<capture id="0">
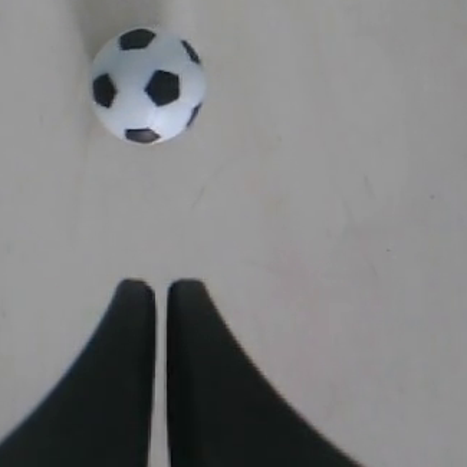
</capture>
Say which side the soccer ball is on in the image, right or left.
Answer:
left
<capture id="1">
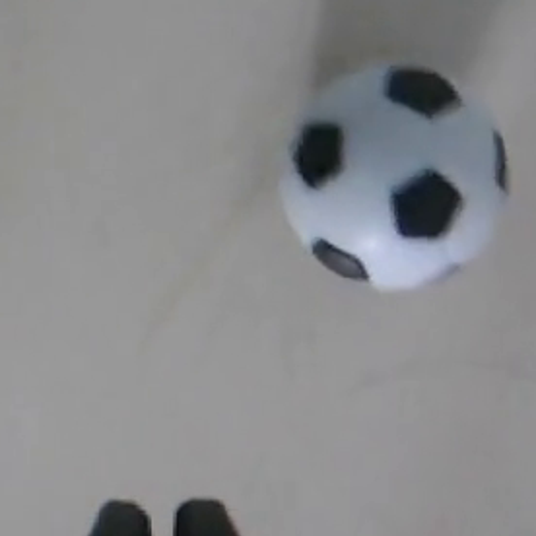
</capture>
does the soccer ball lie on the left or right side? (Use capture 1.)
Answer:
right
